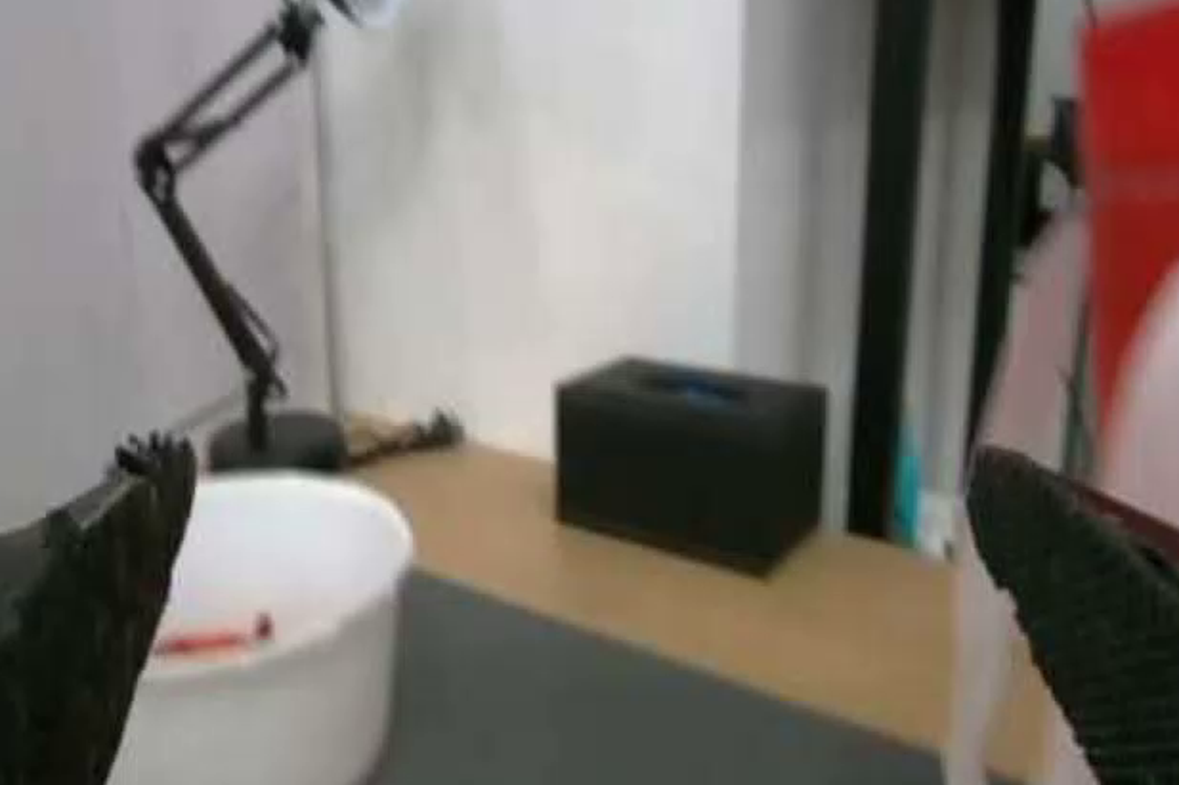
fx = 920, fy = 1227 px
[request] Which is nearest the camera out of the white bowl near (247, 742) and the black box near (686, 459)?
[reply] white bowl
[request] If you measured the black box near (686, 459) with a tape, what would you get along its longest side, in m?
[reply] 0.225
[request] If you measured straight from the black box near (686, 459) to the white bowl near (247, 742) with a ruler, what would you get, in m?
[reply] 0.422
